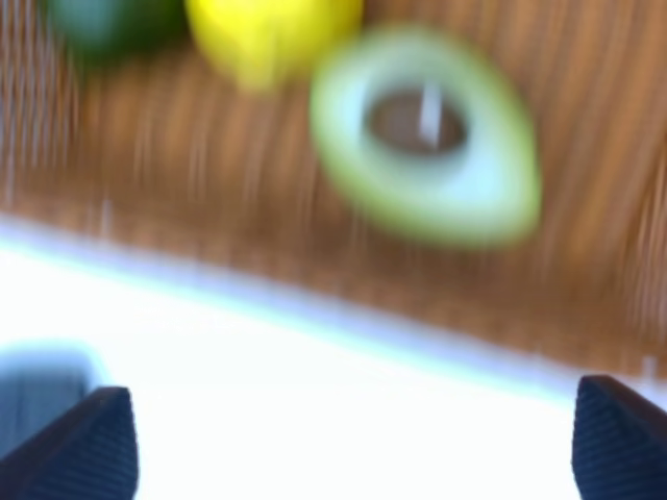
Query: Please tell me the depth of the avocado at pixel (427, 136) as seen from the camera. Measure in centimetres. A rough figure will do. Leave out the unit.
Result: 24
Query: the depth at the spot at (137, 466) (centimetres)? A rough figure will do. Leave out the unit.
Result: 12
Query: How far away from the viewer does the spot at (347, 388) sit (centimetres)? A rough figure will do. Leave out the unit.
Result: 27
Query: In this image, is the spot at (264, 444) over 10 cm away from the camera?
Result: yes
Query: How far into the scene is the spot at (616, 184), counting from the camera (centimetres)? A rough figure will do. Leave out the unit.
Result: 25
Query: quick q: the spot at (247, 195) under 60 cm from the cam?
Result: yes
